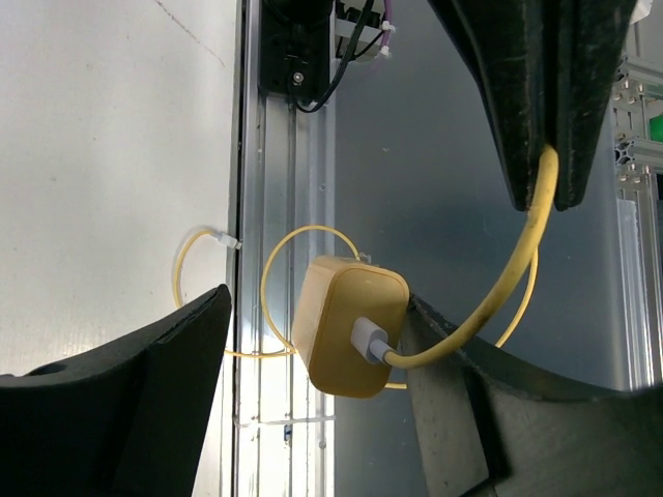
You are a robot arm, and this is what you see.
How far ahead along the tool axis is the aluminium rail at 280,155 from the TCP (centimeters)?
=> 23.3 cm
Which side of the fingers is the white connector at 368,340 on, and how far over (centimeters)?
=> right by 1.7 cm
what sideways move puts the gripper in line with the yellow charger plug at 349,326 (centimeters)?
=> right by 1.2 cm
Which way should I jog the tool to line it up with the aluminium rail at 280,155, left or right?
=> left
